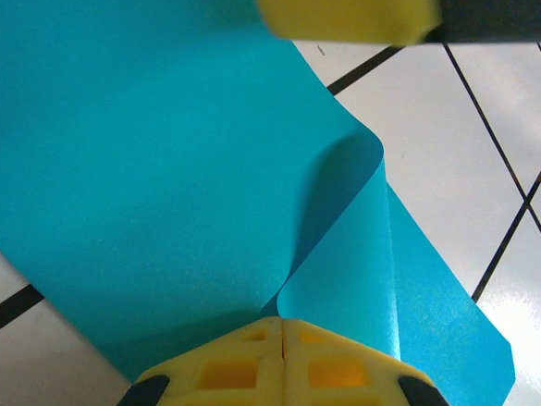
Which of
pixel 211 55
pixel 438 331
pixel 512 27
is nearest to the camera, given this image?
pixel 512 27

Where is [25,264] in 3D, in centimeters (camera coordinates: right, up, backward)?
(-4.8, -1.2, -7.2)

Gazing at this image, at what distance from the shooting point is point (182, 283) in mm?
87

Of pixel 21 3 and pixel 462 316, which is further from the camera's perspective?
pixel 462 316

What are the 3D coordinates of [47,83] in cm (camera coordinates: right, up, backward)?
(-4.9, 2.6, -8.0)

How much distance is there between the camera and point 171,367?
0.221 feet

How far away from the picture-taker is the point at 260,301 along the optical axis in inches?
3.73

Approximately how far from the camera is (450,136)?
15.8 cm

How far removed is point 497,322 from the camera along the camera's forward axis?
5.97 inches

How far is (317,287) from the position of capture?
10.1 cm

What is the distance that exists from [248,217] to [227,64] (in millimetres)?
44

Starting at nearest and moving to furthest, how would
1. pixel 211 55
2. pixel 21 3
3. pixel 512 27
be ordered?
1. pixel 512 27
2. pixel 21 3
3. pixel 211 55

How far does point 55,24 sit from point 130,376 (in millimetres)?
80

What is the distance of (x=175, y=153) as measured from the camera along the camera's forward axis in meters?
0.092

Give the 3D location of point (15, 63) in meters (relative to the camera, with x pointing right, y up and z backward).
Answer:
(-0.054, 0.030, -0.077)

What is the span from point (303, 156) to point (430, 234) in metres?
0.064

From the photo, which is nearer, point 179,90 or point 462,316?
point 179,90

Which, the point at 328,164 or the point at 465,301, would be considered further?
the point at 465,301

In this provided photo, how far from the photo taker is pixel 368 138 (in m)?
0.124

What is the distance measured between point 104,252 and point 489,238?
155 millimetres

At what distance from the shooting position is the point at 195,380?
64 millimetres

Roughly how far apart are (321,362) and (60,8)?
0.096 metres

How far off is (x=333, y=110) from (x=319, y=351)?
0.079 metres
